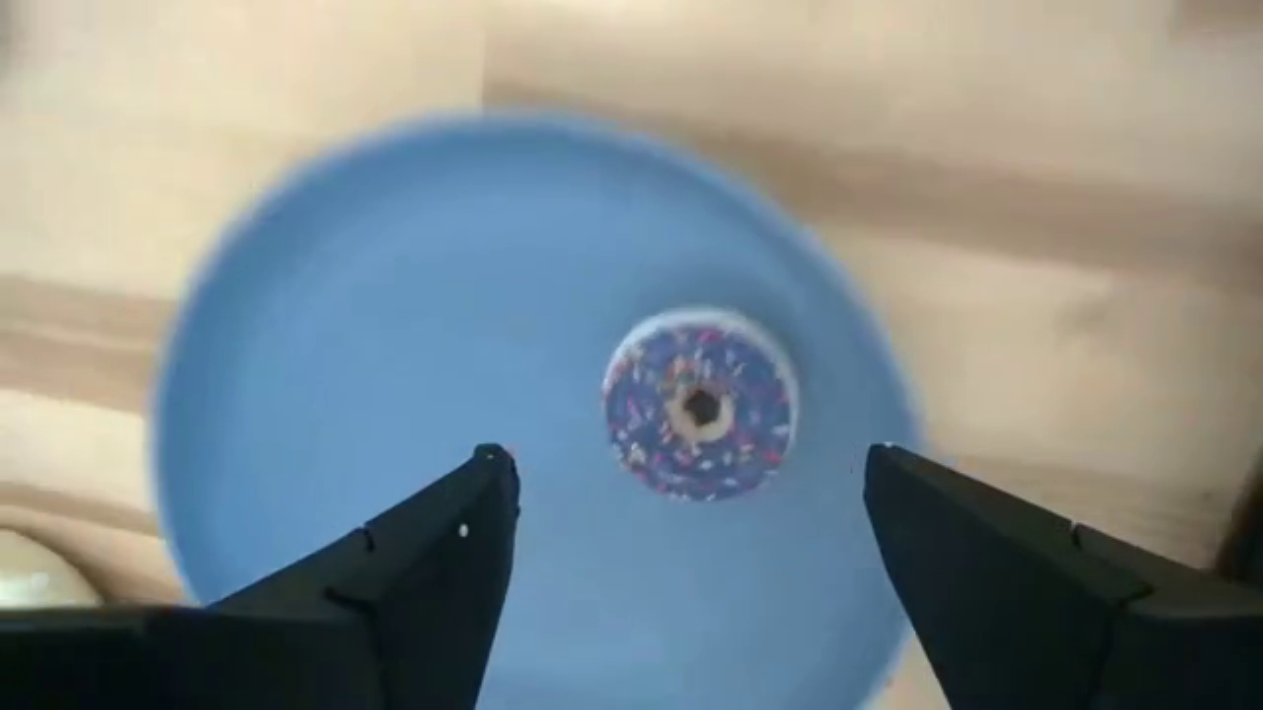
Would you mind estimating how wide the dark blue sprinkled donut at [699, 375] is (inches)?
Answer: Approx. 1.9 in.
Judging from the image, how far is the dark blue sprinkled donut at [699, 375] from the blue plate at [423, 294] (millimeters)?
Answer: Approx. 76 mm.
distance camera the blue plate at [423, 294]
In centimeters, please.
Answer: Approx. 17.0 cm.
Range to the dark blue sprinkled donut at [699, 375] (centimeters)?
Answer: Approx. 15.9 cm.
